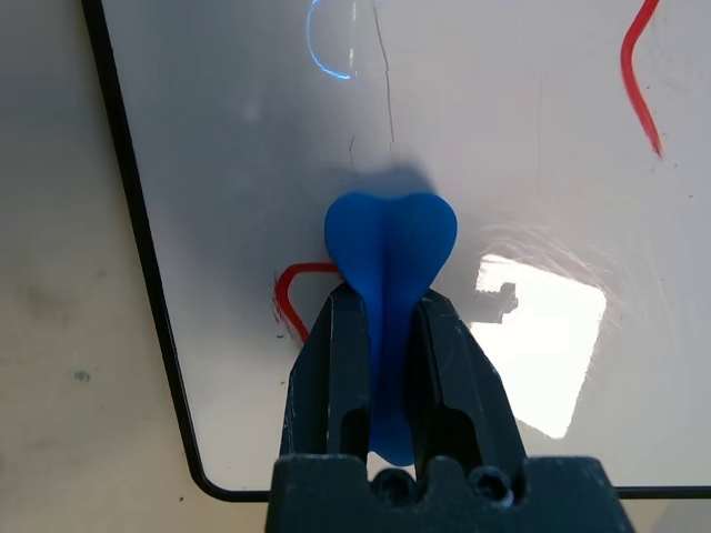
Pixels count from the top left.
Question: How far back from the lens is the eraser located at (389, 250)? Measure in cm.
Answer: 11.2 cm

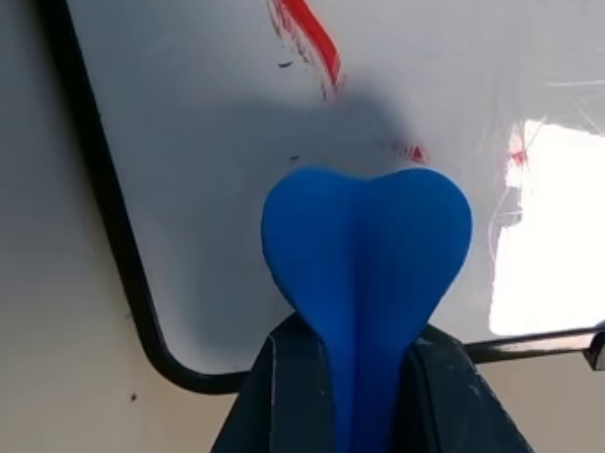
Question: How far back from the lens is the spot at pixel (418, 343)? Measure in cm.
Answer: 10.5 cm

